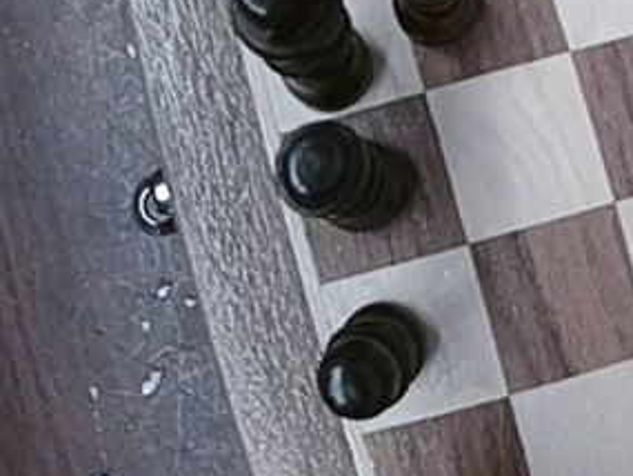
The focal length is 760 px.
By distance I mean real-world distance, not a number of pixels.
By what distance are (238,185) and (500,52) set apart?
0.189ft

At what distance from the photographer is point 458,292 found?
14.2cm

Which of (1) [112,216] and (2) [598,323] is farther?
(1) [112,216]

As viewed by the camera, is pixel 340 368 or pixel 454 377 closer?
pixel 340 368

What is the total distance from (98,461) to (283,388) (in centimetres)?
6.6

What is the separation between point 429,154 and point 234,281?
4.6cm

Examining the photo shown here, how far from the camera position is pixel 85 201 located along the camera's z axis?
18.2 centimetres

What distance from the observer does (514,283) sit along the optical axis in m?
0.14

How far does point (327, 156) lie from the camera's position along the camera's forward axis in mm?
99

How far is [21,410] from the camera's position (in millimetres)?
187

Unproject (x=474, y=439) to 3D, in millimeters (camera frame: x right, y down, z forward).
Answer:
(30, 39, 142)

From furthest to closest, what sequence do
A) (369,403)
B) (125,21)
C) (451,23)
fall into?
(125,21) > (451,23) > (369,403)

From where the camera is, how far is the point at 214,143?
0.15 metres

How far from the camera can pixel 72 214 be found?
7.19 inches

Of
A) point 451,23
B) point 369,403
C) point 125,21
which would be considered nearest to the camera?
point 369,403

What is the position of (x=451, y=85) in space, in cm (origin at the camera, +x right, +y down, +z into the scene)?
(2.6, -2.9, 14.1)

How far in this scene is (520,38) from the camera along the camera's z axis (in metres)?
0.14

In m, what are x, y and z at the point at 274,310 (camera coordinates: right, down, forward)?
(-0.008, 0.014, 0.149)

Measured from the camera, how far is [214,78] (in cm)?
15.0

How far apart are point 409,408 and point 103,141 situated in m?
0.10

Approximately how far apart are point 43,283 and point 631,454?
0.471 ft

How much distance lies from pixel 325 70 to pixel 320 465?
7.8 cm

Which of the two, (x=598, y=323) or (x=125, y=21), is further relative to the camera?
(x=125, y=21)
